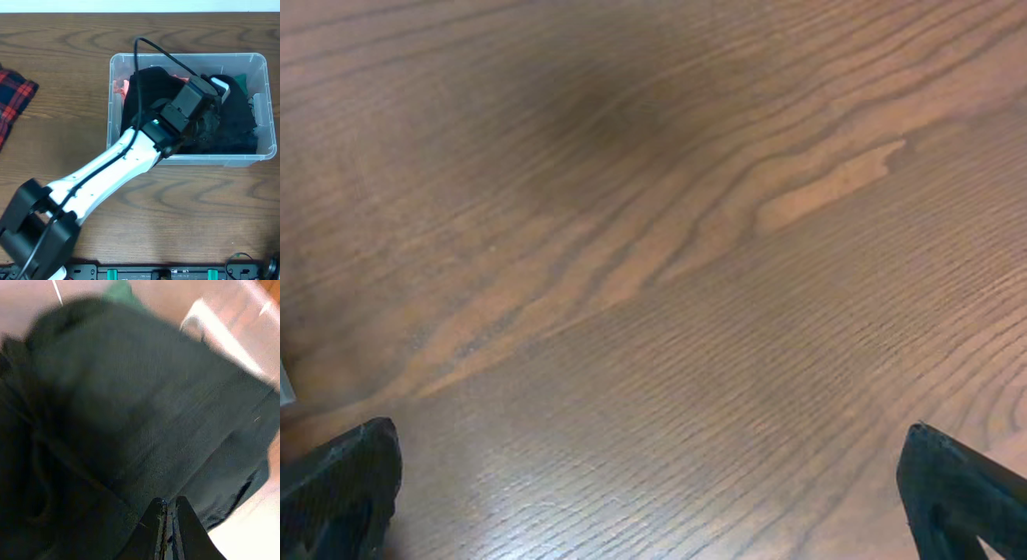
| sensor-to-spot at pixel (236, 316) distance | 12.7 inches |
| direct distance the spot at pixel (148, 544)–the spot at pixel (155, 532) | 0.2 inches |
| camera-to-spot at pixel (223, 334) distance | 12.2 inches |
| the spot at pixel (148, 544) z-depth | 2.5 inches |
